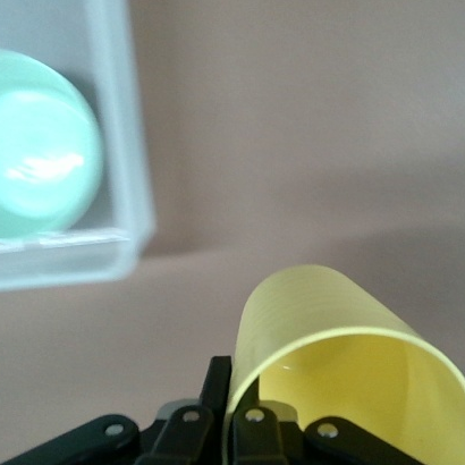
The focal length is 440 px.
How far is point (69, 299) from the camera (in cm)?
33.6
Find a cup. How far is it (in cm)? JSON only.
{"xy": [329, 353], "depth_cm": 21.9}
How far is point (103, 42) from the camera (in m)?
0.312
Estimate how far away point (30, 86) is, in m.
0.315
